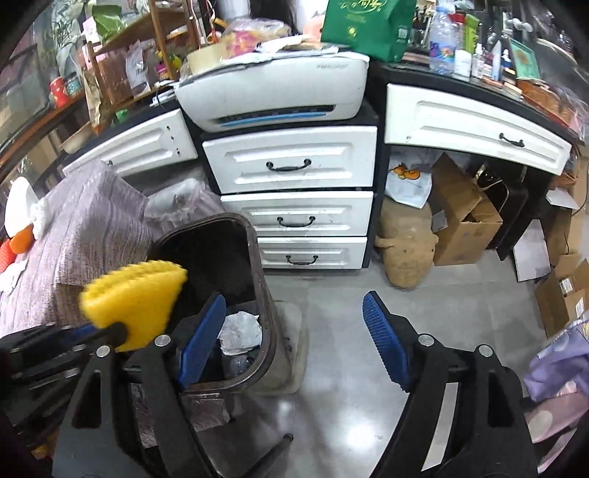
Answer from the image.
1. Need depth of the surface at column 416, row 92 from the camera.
355 mm.
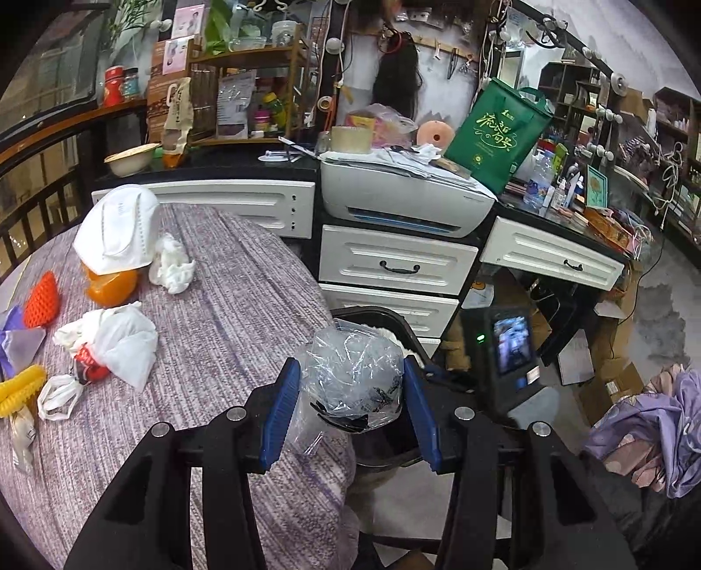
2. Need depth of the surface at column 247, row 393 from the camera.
192 mm.
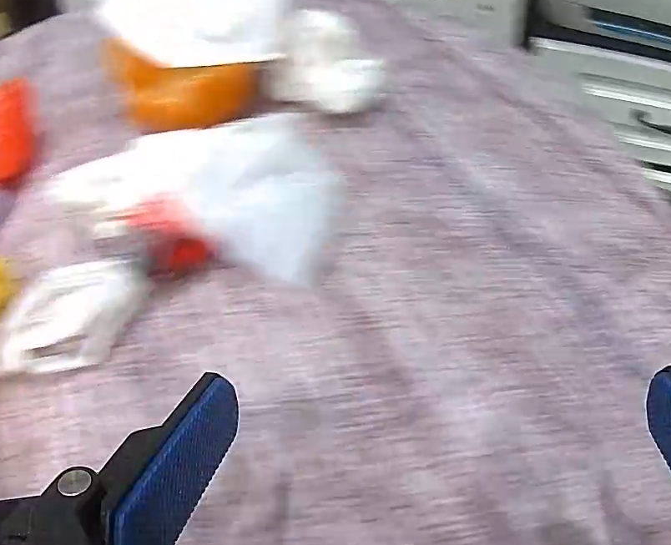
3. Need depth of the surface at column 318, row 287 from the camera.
212 mm.
